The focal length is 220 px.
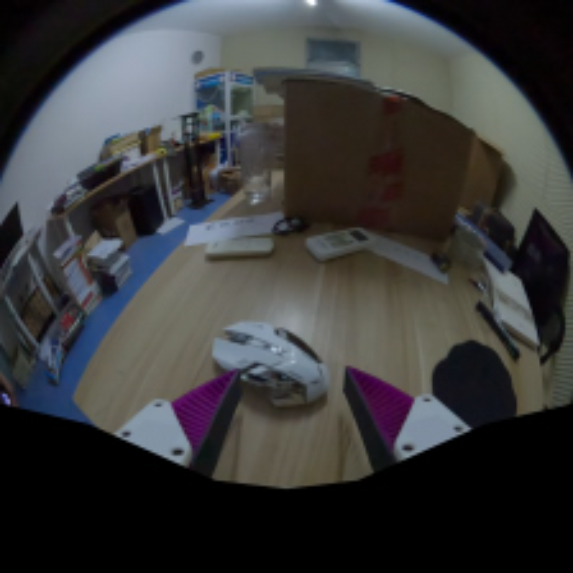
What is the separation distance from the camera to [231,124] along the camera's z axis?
2521 mm

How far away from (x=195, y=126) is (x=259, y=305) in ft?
8.596

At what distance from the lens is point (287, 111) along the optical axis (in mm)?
312

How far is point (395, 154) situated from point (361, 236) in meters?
0.182

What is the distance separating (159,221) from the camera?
6.420 ft

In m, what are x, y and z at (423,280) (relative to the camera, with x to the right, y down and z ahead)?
(0.240, -0.010, 0.342)

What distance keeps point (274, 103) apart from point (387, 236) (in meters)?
3.724

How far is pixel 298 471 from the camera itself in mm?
146

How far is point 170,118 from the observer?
2.029 m

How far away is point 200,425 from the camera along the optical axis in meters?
0.088

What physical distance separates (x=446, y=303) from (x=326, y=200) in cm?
30.4

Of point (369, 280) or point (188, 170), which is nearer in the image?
point (369, 280)

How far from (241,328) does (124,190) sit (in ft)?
8.200

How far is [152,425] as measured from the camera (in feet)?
0.244

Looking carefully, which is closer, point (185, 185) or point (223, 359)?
point (223, 359)

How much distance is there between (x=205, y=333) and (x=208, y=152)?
120.81 inches

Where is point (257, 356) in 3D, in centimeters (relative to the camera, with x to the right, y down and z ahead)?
(-2.8, 6.6, 20.1)

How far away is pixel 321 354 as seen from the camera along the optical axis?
243mm

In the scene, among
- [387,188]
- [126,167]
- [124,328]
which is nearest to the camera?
[124,328]

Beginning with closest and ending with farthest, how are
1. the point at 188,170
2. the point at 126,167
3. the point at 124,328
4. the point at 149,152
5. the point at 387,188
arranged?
1. the point at 124,328
2. the point at 387,188
3. the point at 126,167
4. the point at 149,152
5. the point at 188,170

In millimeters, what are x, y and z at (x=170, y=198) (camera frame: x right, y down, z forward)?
(-1263, -949, 2050)

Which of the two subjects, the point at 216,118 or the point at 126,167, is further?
the point at 216,118

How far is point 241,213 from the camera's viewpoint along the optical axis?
19.95 inches
